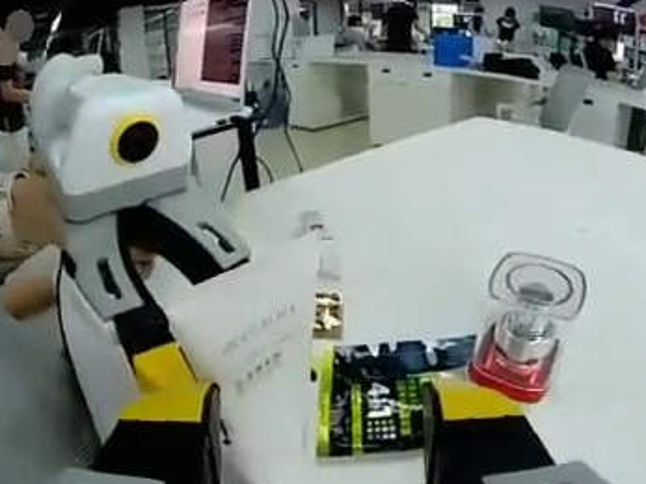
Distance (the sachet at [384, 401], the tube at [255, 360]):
16.9 centimeters
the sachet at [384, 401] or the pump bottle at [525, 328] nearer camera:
the pump bottle
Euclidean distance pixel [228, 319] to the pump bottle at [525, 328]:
11.3 centimeters
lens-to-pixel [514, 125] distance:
101.4 centimeters
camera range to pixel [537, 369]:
13.8 centimeters
